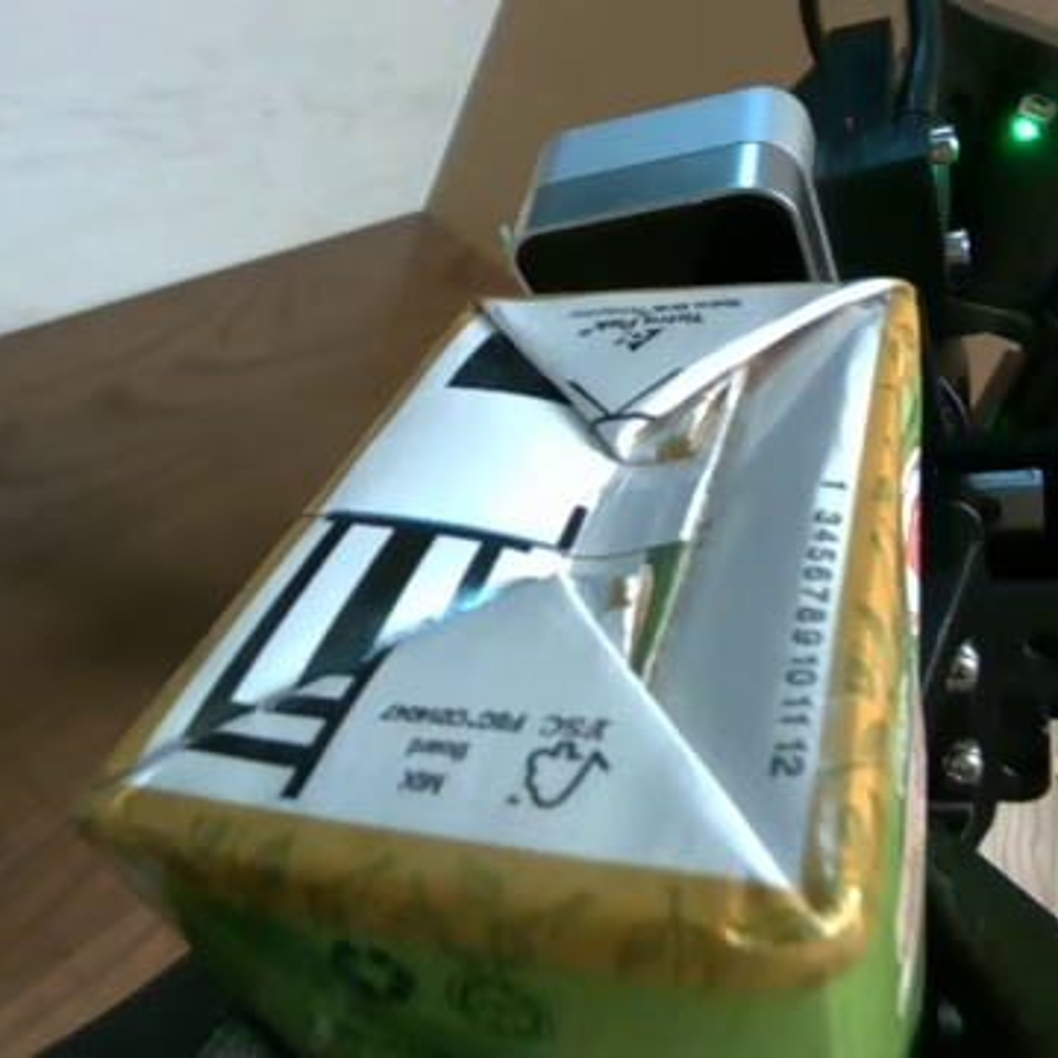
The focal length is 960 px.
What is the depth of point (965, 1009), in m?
0.07
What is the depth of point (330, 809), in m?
0.05
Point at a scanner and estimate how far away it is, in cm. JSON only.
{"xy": [662, 192], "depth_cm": 12.6}
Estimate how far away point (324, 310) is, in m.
0.79
